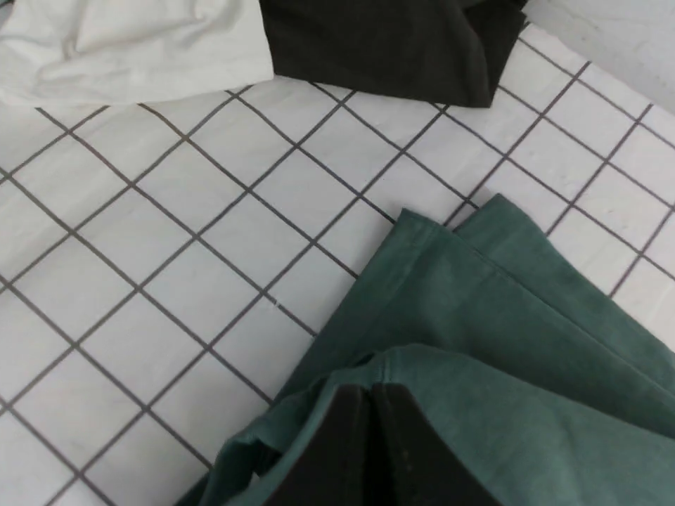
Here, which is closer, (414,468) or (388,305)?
(414,468)

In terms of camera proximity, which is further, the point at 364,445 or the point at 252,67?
the point at 252,67

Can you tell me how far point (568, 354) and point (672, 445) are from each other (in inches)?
2.47

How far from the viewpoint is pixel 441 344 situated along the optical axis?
304mm

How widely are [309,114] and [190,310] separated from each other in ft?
0.42

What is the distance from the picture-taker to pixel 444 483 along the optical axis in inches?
3.12

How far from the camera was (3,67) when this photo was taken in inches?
13.55

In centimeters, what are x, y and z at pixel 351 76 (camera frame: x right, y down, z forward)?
(0.8, -10.0, 36.4)

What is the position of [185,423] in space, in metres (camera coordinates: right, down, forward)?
(-0.069, 0.078, 0.292)

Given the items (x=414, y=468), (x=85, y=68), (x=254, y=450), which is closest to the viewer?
(x=414, y=468)

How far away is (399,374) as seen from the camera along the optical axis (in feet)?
0.87

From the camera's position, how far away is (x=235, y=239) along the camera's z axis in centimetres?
32.8

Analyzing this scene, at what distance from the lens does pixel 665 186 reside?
0.37 meters

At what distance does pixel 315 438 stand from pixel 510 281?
0.24m

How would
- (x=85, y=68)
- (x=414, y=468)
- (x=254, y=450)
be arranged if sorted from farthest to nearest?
(x=85, y=68) > (x=254, y=450) > (x=414, y=468)

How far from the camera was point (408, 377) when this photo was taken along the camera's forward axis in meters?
0.27

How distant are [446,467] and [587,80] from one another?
367 millimetres

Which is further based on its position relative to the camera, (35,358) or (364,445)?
(35,358)

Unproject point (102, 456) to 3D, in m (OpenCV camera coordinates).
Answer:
(-0.104, 0.091, 0.286)

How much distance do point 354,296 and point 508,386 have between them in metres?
0.09

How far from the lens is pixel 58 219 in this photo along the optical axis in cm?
32.8

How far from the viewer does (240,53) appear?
1.145ft

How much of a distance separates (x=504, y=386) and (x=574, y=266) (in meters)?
0.10
